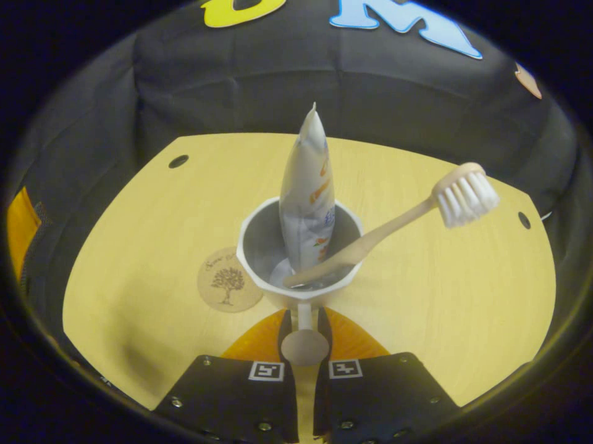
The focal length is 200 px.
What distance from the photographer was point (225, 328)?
0.607 feet

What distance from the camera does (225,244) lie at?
0.253 metres

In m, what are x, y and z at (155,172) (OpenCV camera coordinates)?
(-0.349, -0.141, 0.384)

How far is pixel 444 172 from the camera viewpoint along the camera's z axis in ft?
1.031

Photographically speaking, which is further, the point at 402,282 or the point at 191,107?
the point at 191,107

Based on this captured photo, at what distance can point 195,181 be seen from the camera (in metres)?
0.339

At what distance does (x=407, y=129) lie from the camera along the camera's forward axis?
1.166 ft

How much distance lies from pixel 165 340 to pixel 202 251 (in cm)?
15.5

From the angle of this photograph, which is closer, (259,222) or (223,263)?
(259,222)

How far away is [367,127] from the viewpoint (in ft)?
1.295

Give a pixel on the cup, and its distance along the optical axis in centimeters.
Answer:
(258, 246), 14.5 centimeters

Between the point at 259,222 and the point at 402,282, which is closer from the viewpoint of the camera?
the point at 259,222

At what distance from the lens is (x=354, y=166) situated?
0.332 metres

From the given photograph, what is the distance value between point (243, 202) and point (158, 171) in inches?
11.51

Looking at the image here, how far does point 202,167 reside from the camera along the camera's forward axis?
36.6cm

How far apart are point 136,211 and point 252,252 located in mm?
351

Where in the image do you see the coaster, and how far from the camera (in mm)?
[228,280], 221 mm

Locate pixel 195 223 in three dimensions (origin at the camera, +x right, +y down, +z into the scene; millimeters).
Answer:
(-156, 2, 279)

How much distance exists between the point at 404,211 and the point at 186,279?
0.326 m
